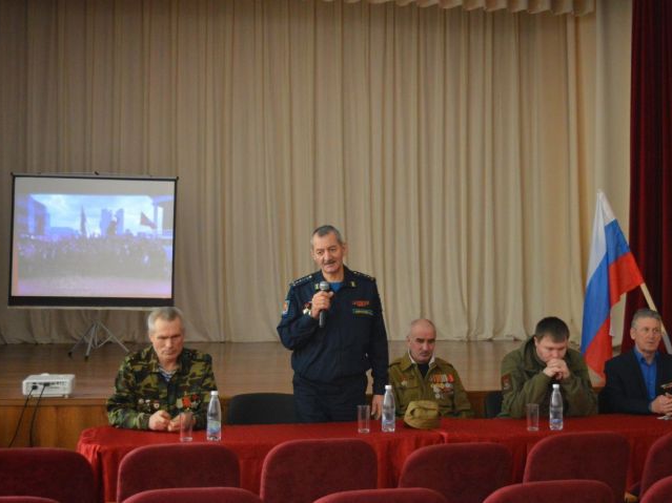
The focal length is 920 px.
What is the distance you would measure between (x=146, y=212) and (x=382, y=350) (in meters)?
4.71

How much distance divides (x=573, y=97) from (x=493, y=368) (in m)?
3.94

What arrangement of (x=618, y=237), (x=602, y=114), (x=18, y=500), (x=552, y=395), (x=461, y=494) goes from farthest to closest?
(x=602, y=114) → (x=618, y=237) → (x=552, y=395) → (x=461, y=494) → (x=18, y=500)

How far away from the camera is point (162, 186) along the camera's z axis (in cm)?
895

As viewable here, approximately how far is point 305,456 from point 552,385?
1.66 meters

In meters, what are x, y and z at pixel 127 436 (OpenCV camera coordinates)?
(-0.87, 0.77, 3.87)

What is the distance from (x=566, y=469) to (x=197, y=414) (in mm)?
1648

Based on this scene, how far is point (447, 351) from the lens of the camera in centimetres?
908

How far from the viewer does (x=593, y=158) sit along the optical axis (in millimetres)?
9991

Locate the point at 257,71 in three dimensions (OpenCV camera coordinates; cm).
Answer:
(-85, -193, 992)

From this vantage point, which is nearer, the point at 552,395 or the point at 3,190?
the point at 552,395

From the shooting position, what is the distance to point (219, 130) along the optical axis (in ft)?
32.4

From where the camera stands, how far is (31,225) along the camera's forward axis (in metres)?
8.76

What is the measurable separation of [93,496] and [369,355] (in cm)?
183

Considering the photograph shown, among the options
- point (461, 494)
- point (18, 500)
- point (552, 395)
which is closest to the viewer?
point (18, 500)

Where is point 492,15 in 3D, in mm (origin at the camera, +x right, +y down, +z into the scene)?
(1751, -2644, 10291)

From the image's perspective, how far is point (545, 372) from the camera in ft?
14.6

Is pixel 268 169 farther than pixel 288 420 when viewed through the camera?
Yes

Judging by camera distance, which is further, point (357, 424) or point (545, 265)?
point (545, 265)

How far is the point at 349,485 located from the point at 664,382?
2.33 metres

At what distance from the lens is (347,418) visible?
473 cm

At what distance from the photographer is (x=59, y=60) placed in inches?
376

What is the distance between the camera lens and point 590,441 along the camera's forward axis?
3503 millimetres
